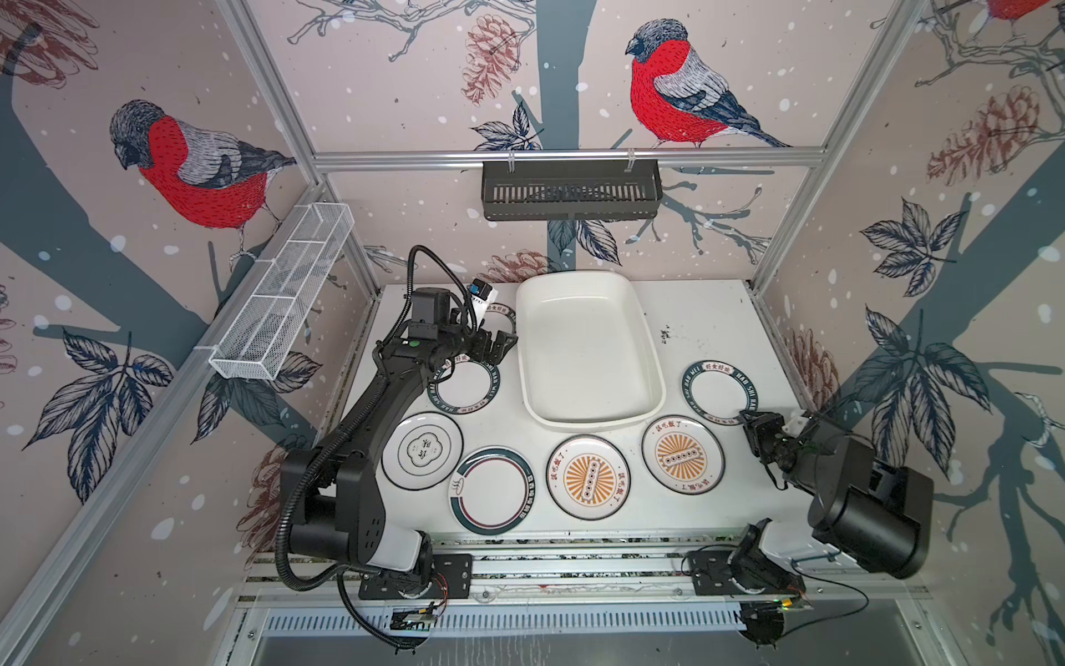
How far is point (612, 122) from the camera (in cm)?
91.8
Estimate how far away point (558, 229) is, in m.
1.13
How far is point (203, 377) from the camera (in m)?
0.62
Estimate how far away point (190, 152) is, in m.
0.66
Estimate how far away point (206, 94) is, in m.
0.68
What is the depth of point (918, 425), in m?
0.72
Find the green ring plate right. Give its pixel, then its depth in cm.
(719, 392), 99.3 cm
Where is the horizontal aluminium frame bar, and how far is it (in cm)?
(787, 156), 94.9 cm
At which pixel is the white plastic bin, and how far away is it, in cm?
(588, 357), 105.9 cm
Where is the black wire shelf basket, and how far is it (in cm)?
(513, 190), 95.6 cm
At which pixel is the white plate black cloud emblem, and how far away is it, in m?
(421, 450), 0.905 m
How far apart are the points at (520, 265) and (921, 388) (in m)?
0.94
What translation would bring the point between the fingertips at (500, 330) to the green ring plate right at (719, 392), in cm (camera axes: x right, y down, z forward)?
52.3, 15.6, 13.8
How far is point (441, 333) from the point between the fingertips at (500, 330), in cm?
17.5
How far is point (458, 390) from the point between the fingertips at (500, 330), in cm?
24.2
